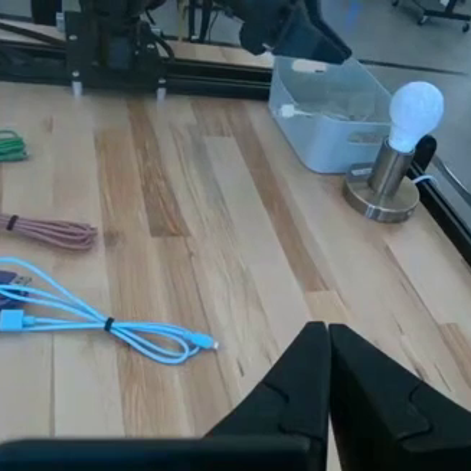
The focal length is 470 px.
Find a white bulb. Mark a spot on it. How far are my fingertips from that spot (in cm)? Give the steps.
Where the fingertips would meet: at (329, 342), depth ≈ 10.9 cm
White bulb: at (418, 105), depth ≈ 50.4 cm
Ahead = object depth − fingertip depth = 50.4 − 10.9 = 39.5 cm
Right of the fingertips ≈ 13.5 cm
Down from the fingertips ≈ -18.7 cm
Distance = √(ahead² + right² + down²) = √(39.5² + 13.5² + (-18.7)²) = 45.7 cm
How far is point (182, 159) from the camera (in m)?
0.56
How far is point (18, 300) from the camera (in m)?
0.36
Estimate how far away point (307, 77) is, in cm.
70.4
